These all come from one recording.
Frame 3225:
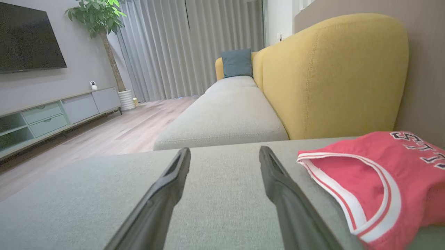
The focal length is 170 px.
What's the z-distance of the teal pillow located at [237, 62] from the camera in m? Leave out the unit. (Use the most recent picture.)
2.6

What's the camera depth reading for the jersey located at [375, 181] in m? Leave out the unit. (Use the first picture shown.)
0.2

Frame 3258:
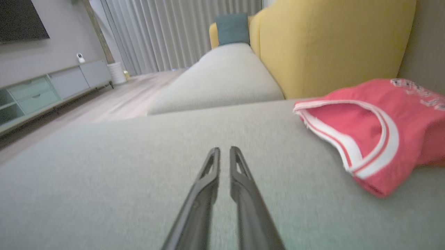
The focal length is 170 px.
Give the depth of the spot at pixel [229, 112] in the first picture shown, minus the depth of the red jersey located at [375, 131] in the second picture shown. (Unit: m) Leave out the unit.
0.6

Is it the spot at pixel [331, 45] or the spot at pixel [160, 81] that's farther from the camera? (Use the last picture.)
spot at pixel [160, 81]

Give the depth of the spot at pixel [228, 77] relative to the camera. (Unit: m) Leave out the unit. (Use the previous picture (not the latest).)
2.7

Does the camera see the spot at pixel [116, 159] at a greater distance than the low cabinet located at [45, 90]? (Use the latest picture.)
No

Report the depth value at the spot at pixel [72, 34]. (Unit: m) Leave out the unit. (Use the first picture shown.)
2.5

